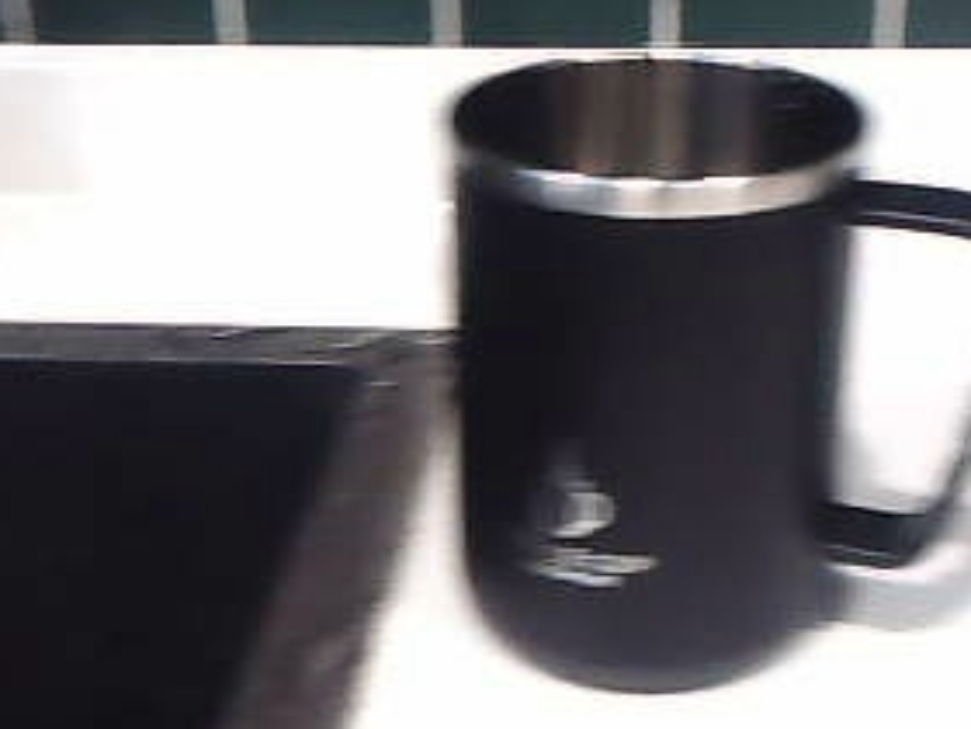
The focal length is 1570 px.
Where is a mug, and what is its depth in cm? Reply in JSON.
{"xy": [664, 210], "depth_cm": 27.1}
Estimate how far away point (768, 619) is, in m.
0.31
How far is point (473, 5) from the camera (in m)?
0.55
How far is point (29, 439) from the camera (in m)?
0.46
